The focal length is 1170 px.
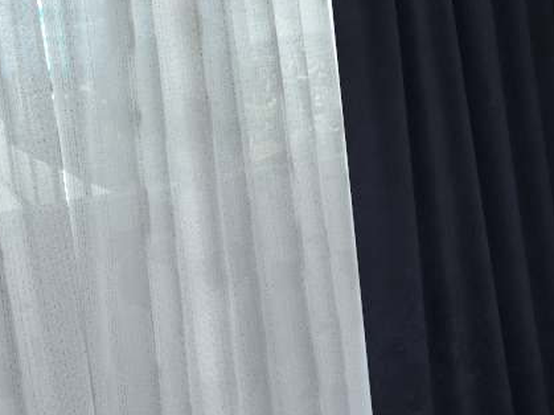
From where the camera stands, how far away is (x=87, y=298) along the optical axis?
286 cm

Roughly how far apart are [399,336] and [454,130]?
2.19ft

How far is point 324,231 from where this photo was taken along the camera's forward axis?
11.0 ft

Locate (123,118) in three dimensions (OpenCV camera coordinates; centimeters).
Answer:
(-38, -22, 289)

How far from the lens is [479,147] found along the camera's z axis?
3.78 metres

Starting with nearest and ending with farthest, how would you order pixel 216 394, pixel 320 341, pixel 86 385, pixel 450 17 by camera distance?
pixel 86 385 → pixel 216 394 → pixel 320 341 → pixel 450 17

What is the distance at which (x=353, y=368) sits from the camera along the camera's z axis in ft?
11.4

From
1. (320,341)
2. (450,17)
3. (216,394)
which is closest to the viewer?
(216,394)

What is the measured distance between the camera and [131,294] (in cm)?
293

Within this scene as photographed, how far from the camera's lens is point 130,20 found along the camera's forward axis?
2867 mm

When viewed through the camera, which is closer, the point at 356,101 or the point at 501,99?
the point at 356,101

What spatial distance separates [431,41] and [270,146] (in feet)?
2.41

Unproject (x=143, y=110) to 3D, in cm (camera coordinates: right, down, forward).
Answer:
(-34, -25, 299)

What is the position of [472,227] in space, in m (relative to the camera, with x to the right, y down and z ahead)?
(0.62, 0.06, 3.68)

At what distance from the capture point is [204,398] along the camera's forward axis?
3.11 metres

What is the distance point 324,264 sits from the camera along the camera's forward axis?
335 centimetres

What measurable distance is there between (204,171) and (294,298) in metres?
0.46

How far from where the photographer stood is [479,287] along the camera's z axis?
3699 mm

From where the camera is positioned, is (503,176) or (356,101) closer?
(356,101)

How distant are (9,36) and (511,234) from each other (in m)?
1.80

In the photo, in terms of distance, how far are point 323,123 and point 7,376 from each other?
1182 millimetres

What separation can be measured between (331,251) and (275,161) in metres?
0.36
